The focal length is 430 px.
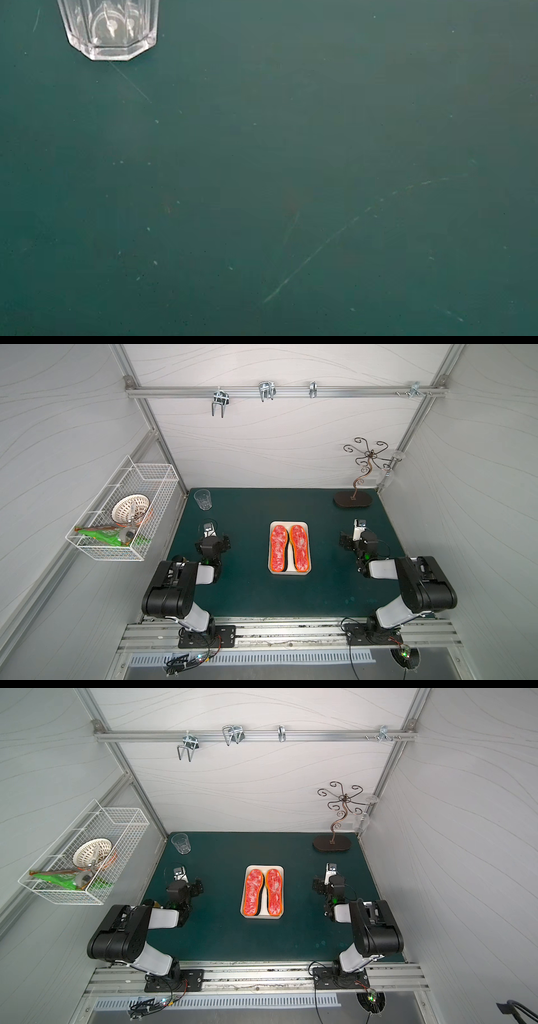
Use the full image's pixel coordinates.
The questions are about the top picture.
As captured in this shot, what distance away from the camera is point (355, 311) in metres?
0.194

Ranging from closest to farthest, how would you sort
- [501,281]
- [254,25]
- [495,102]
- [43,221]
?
1. [43,221]
2. [501,281]
3. [495,102]
4. [254,25]

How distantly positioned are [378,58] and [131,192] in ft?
0.633

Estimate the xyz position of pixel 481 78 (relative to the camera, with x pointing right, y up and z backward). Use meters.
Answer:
(0.125, 0.052, -0.320)

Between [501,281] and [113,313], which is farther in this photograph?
[501,281]

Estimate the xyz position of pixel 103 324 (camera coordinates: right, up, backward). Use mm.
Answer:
(-68, -61, -165)

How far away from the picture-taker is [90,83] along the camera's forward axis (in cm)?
26.2

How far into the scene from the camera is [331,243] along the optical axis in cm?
21.5

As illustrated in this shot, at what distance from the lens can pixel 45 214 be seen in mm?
193

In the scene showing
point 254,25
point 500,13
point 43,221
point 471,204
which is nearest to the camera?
point 43,221

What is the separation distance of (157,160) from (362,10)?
0.210 meters

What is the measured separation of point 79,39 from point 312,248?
0.193m

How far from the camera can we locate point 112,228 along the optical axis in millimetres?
196

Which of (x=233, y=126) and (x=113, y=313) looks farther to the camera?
(x=233, y=126)

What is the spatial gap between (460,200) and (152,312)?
0.162 metres

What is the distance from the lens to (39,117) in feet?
0.775

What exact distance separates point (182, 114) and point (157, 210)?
0.071 metres

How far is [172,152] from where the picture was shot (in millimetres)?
235

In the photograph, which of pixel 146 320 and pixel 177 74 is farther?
pixel 177 74

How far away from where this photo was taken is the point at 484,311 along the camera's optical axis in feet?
0.677

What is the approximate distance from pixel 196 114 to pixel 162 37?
0.079 m

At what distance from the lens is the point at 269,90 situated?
282 millimetres

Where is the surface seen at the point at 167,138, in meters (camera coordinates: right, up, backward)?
(-0.059, 0.015, -0.242)
